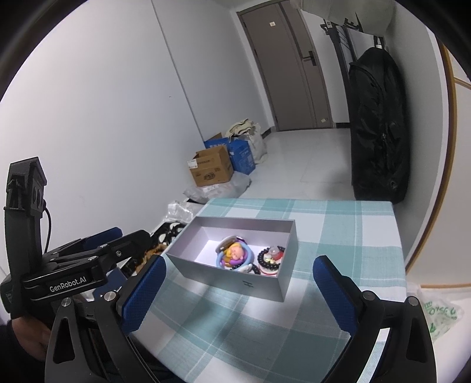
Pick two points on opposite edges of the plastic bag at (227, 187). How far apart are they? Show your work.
Real size ≈ 45.6 cm
Endpoints: (191, 199), (250, 180)
Apparent size = √((250 − 191)² + (199 − 180)²) = 62 px
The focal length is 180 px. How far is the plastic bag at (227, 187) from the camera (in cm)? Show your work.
Depth = focal length × real size / apparent size = 180 × 45.6 / 62 = 132.4 cm
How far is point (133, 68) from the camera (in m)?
0.782
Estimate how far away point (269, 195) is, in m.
1.215
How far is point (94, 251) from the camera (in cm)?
10.0
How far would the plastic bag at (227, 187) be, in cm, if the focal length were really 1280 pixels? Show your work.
Depth = focal length × real size / apparent size = 1280 × 45.6 / 62 = 941.4 cm
